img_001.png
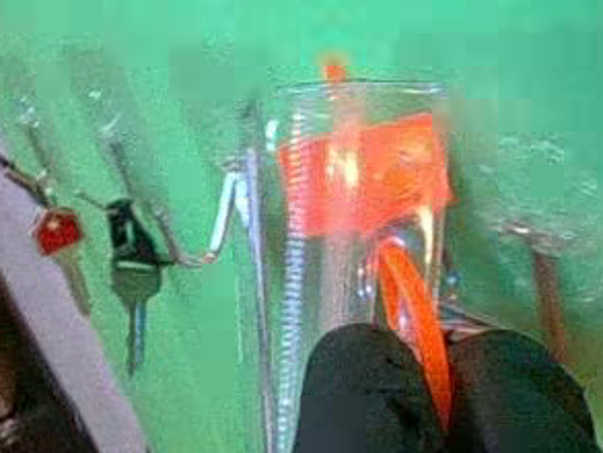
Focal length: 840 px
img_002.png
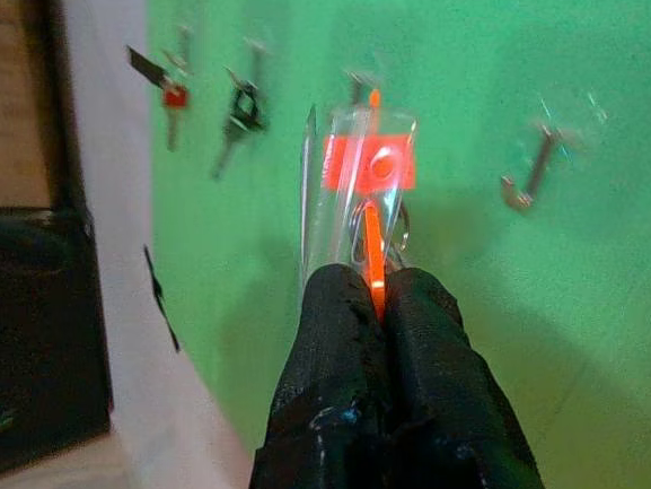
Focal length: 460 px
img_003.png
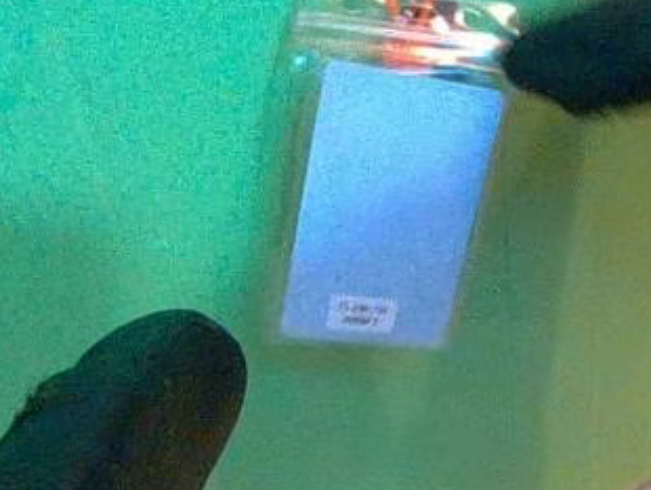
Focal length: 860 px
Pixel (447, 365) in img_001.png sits 99 mm from the camera.
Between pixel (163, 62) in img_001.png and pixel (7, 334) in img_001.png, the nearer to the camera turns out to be pixel (163, 62) in img_001.png.
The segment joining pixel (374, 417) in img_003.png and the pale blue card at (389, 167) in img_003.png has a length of 109 mm.
